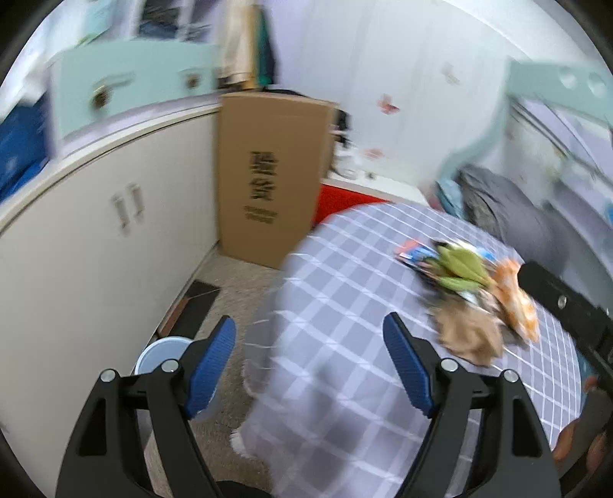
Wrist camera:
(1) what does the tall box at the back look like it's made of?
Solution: cardboard
(2) So is the blue packet seen at [418, 255] further from the camera than 130 mm, would you say? (Y/N)
Solution: Y
(3) Which one's further back, the spot seen at [469, 337] or the tall cardboard box seen at [268, 180]?
Solution: The tall cardboard box
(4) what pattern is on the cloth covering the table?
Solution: a grid of checks
(5) When you look at this picture and think about how far things are from the camera, which would you say is nearer, pixel [242, 282] or the grey checked cloth seen at [337, 307]?
Solution: The grey checked cloth seen at [337, 307]
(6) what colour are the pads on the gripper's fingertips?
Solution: blue
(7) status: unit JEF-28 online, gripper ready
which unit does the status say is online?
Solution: JEF-28
